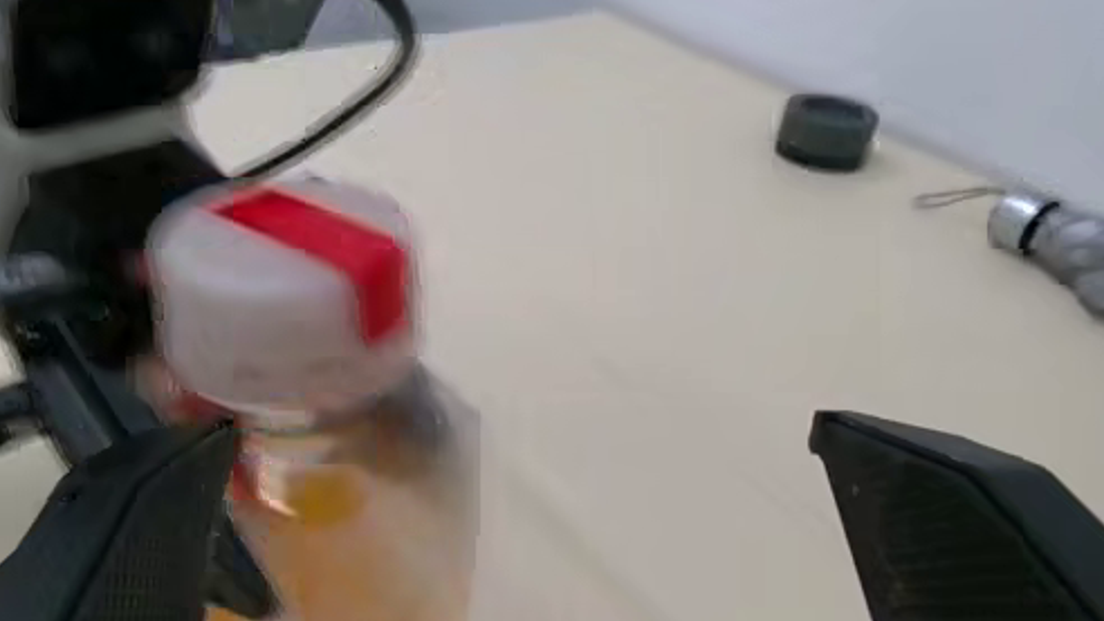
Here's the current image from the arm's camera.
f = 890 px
Tell me how wide the white cap near 281,279 is. Report lengths in inches. 1.5
Depth estimate for the white cap near 281,279, please. Report lengths in inches. 4.9
